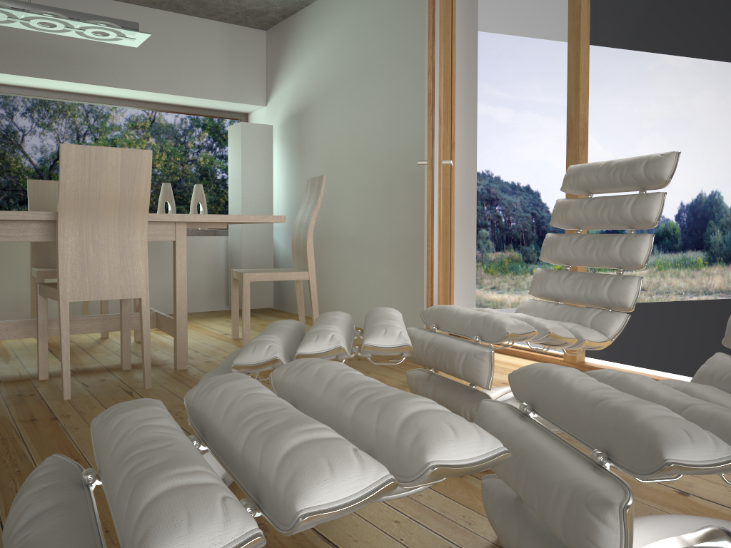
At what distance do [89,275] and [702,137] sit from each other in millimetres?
2582

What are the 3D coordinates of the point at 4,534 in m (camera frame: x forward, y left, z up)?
(0.88, 0.50, -0.39)

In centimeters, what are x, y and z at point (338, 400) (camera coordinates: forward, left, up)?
(98, 4, -23)

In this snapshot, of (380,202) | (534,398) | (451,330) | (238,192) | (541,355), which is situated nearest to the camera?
(534,398)

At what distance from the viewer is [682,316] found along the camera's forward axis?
8.82 ft

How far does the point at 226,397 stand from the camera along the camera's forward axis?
1.00m

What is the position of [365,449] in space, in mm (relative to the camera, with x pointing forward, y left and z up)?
(875, 0, -269)

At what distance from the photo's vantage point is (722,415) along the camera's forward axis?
1036 millimetres

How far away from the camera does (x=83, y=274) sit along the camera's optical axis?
259 centimetres

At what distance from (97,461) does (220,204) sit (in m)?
4.99

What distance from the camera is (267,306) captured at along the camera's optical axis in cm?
520

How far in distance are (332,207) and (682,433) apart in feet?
12.9

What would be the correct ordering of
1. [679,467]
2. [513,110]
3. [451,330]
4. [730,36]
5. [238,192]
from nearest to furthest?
1. [679,467]
2. [451,330]
3. [730,36]
4. [238,192]
5. [513,110]

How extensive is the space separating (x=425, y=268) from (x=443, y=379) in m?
1.62

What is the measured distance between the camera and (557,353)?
3.27 m

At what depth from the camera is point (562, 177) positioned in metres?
19.2

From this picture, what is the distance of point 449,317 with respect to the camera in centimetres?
231

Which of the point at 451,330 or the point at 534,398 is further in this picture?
the point at 451,330

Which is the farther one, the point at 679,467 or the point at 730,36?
the point at 730,36

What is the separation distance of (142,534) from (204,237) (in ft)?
15.9

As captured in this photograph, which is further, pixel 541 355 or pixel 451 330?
pixel 541 355

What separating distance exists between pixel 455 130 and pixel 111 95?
298 cm

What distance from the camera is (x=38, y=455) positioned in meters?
1.90
